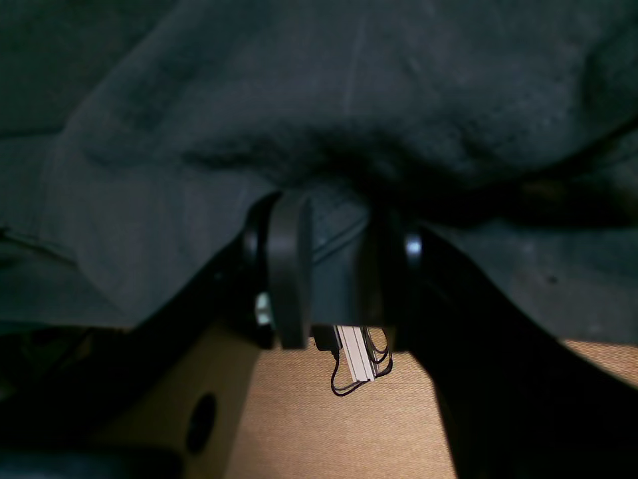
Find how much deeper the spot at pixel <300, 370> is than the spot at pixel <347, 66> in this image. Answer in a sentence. The extra depth of the spot at pixel <300, 370> over the spot at pixel <347, 66> is 973 millimetres.
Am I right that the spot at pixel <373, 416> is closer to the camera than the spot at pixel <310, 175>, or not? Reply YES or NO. NO
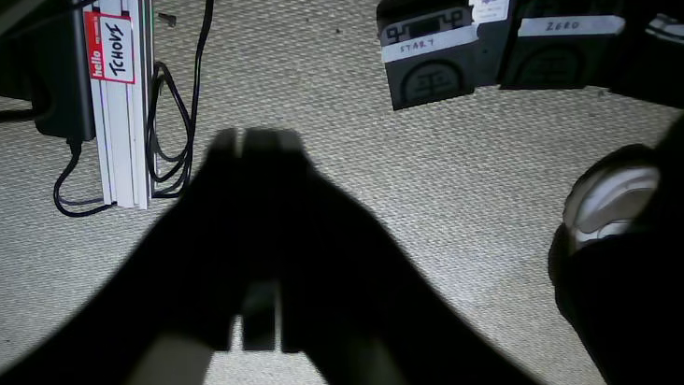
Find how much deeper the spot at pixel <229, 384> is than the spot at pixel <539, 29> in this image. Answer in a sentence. The extra depth of the spot at pixel <229, 384> over the spot at pixel <539, 29> is 433 millimetres.
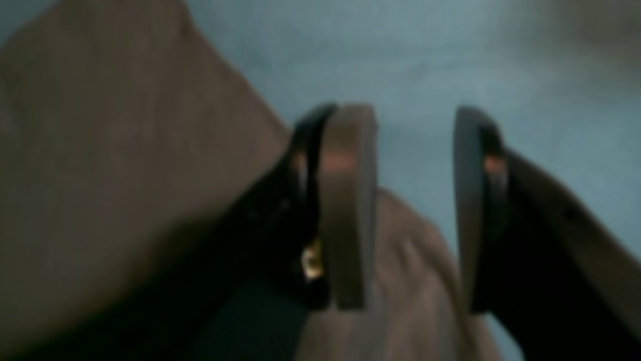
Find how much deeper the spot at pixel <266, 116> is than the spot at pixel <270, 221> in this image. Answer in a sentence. The extra depth of the spot at pixel <266, 116> over the spot at pixel <270, 221> is 128 millimetres.
